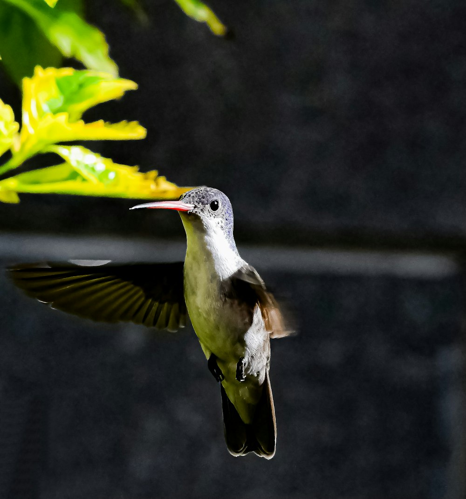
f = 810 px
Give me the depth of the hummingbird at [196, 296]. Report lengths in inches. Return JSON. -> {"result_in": 9.7}
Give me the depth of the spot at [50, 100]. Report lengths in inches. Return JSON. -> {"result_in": 7.8}
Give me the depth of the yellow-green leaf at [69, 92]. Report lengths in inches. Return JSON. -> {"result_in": 7.8}
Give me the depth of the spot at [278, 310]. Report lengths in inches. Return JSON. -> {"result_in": 8.5}
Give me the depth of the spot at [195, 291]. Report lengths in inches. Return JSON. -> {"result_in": 9.7}
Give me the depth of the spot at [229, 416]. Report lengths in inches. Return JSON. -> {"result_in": 12.7}
